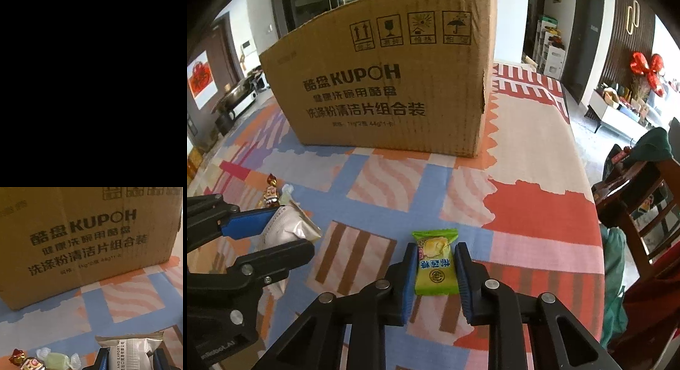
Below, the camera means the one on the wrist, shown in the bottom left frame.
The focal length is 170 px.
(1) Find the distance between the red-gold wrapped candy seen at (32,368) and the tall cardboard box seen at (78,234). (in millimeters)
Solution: 133 millimeters
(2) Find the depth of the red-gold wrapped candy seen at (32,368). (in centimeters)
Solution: 13.6 centimeters
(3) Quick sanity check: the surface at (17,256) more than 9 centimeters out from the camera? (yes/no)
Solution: yes
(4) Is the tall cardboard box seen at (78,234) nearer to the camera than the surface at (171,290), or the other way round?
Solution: the tall cardboard box seen at (78,234)
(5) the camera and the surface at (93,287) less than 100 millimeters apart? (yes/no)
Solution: no
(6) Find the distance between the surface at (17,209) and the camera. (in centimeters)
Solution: 12.3 centimeters
